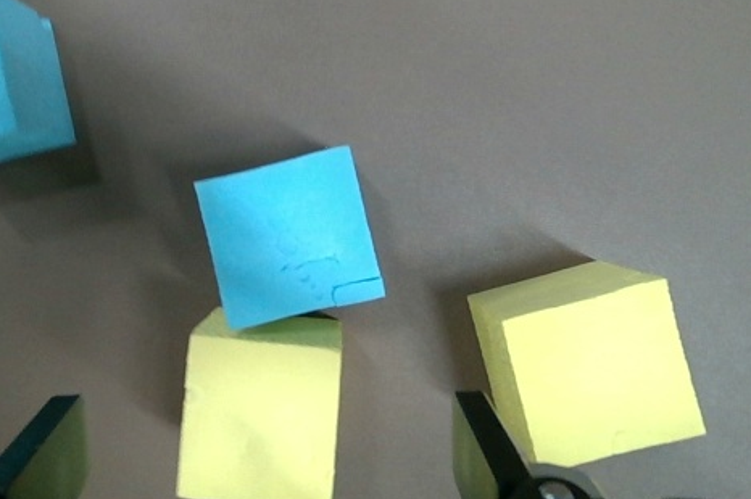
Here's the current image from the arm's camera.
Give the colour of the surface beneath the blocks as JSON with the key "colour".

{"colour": "grey"}

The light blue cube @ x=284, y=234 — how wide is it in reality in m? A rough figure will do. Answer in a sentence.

That'd be about 0.06 metres.

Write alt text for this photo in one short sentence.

Several coloured blocks sit on a plain surface, seen from above between the tips of a gripper.

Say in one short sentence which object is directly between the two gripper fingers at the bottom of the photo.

A pale yellow block is between the two gripper fingers.

